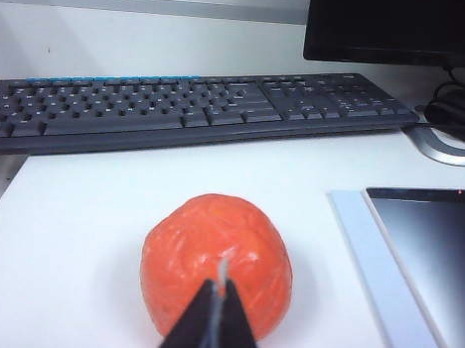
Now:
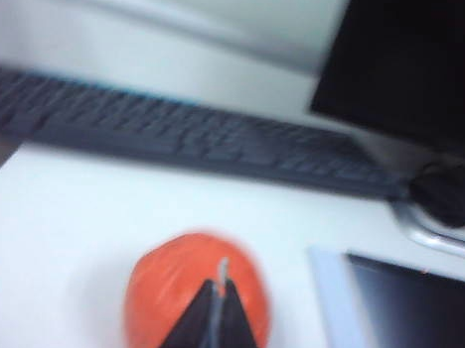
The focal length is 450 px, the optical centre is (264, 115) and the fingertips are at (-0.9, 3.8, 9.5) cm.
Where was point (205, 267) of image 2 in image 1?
[211, 227]
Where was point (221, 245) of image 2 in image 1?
[225, 203]
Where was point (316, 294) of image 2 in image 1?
[344, 234]
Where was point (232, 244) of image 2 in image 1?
[237, 200]
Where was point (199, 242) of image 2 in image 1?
[202, 204]
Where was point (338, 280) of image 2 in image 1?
[364, 216]
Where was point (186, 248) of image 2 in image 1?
[190, 213]
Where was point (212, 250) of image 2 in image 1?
[216, 210]
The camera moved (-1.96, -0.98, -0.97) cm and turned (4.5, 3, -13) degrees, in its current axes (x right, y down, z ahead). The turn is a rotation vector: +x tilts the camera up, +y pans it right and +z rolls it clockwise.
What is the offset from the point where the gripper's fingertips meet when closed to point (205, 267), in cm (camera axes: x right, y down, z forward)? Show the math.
Match in image 1: (211, 227)
Lens distortion: small
Without the rotation = (211, 227) rotated by (-4.5, -3, 13) degrees = (157, 248)
Disparity in x = 157 - 205 = -48 px
Pixels from centre = 157 - 264 = -107 px
Depth = (focal length × move right - pixels from centre × move ahead) / disparity = (450 × (-1.96) - (-107) × (-0.97)) / (-48) = (-882 - 103.79) / (-48) = -985.79 / (-48) = 20.5 cm
Right of the camera = (x - centre x) × depth / focal length = (205 - 264) × 20.5 / 450 = -2.7 cm
Down from the camera = (y - centre y) × depth / focal length = (267 - 115) × 20.5 / 450 = 6.9 cm
Offset = (right, down, depth) - fingertips = (-2.7, 6.9, 20.5) - (-0.9, 3.8, 9.5) = (-1.8, 3.1, 11.0) cm
Between the fingers? no
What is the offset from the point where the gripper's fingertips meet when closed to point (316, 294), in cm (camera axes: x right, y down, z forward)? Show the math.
Match in image 1: (344, 234)
Lens distortion: small
Without the rotation = (344, 234) rotated by (-4.5, -3, 13) degrees = (289, 284)
Disparity in x = 289 - 316 = -27 px
Pixels from centre = 289 - 264 = 25 px
Depth = (focal length × move right - pixels from centre × move ahead) / disparity = (450 × (-1.96) - 25 × (-0.97)) / (-27) = (-882 - (-24.25)) / (-27) = -857.75 / (-27) = 31.8 cm
Right of the camera = (x - centre x) × depth / focal length = (316 - 264) × 31.8 / 450 = 3.7 cm
Down from the camera = (y - centre y) × depth / focal length = (294 - 115) × 31.8 / 450 = 12.6 cm
Offset = (right, down, depth) - fingertips = (3.7, 12.6, 31.8) - (-0.9, 3.8, 9.5) = (4.6, 8.8, 22.3) cm
Between the fingers? no
